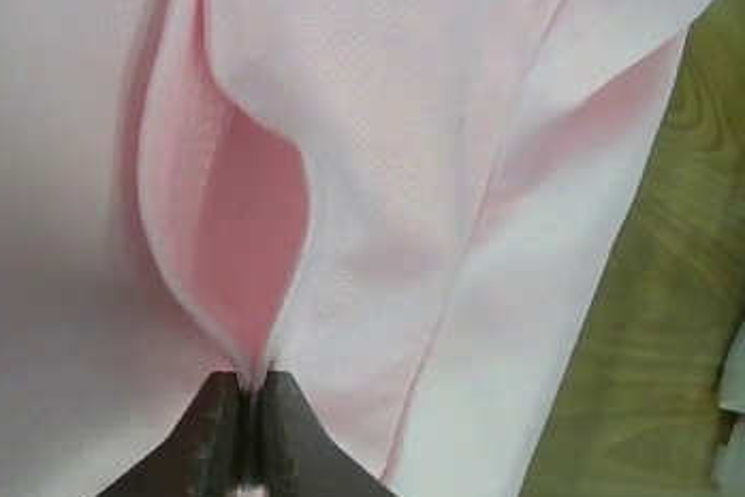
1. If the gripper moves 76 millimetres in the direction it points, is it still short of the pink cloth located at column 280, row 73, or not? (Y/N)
N
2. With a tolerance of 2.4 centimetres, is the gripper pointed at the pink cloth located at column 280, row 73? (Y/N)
N
